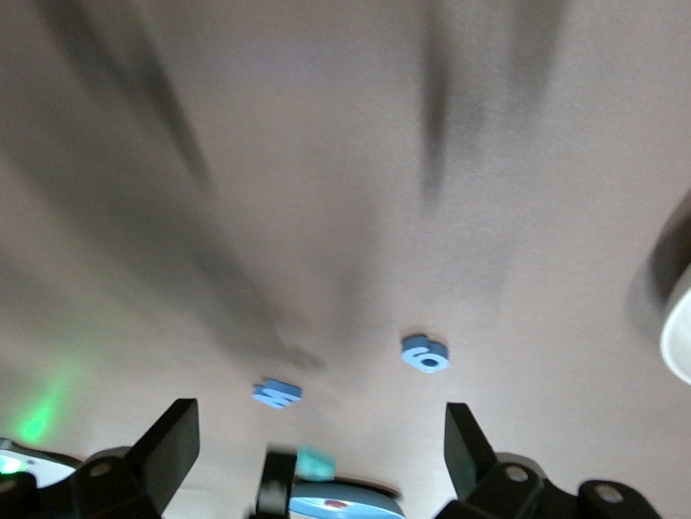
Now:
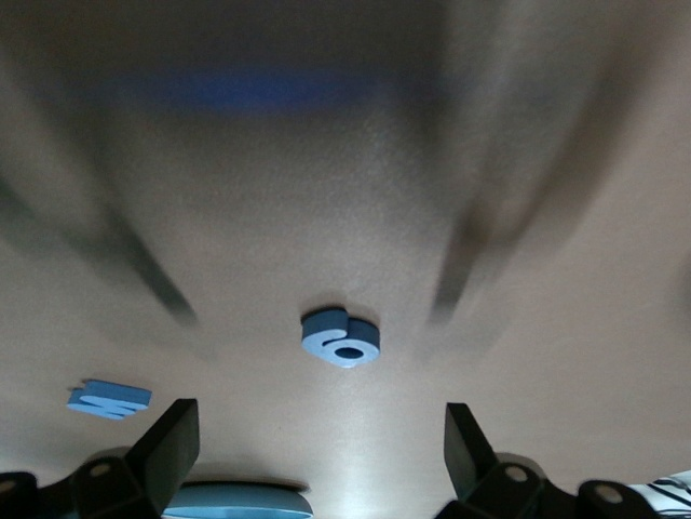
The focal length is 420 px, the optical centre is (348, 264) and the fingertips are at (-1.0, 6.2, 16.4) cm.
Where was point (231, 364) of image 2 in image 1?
[355, 371]
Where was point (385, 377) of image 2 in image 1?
[455, 382]
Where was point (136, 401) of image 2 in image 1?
[294, 394]
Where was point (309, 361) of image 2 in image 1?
[405, 369]
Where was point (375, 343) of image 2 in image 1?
[445, 356]
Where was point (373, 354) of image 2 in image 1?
[445, 363]
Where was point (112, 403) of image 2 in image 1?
[280, 395]
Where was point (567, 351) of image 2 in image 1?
[576, 365]
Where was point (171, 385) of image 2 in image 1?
[315, 385]
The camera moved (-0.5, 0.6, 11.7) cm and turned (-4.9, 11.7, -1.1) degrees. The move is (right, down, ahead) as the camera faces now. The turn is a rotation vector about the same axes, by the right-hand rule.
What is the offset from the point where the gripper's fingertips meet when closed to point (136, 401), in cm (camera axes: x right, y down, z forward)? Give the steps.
Same point in image 1: (294, 394)
Lens distortion: small
Without the rotation = (294, 394) rotated by (4.9, -11.7, 1.1) degrees = (203, 359)
Disparity in x = 203 − 136 = 67 px
Pixels from centre = 203 − 348 = -145 px
Depth = (focal length × move right − pixels from centre × move ahead) ÷ disparity = (420 × (-0.5) − (-145) × 11.7) ÷ 67 = (-210 − (-1696.5)) ÷ 67 = 1486.5 ÷ 67 = 22.2 cm
Right of the camera = (x − centre x) × depth ÷ focal length = (136 − 348) × 22.2 ÷ 420 = -11.2 cm
Down from the camera = (y − centre y) × depth ÷ focal length = (401 − 264) × 22.2 ÷ 420 = 7.2 cm
From the fingertips = (right, down, depth) − fingertips = (-11.2, 7.2, 22.2) − (-1.0, 6.2, 16.4) = (-10.2, 1.0, 5.8) cm
Would the fingertips close on that exact spot? no
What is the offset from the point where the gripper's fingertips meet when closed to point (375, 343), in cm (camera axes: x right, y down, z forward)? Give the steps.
Same point in image 1: (445, 356)
Lens distortion: small, but the parallax is too slight for a reliable depth
Depth by eye ≈ 15.7 cm
Right of the camera = (x − centre x) × depth ÷ focal length = (375 − 348) × 15.7 ÷ 420 = 1.0 cm
Down from the camera = (y − centre y) × depth ÷ focal length = (343 − 264) × 15.7 ÷ 420 = 3.0 cm
From the fingertips = (right, down, depth) − fingertips = (1.0, 3.0, 15.7) − (-1.0, 6.2, 16.4) = (2.0, -3.2, -0.7) cm
Would the fingertips close on that exact spot? no
